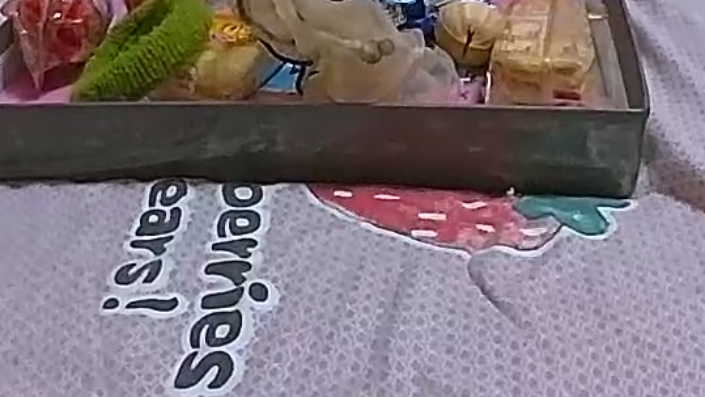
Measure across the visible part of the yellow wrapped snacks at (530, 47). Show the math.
True size ≈ 4.1 cm
Opposite edges: (493, 47), (594, 47)
Apparent size = 594 - 493 = 101 px
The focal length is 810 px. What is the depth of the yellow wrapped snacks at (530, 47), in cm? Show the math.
Depth = focal length * true size / apparent size = 810 * 4.1 / 101 = 32.9 cm
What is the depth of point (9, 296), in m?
0.256
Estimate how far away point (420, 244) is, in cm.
27.0
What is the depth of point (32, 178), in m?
0.324
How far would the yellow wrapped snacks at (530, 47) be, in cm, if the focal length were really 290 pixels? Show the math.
Depth = focal length * true size / apparent size = 290 * 4.1 / 101 = 11.8 cm
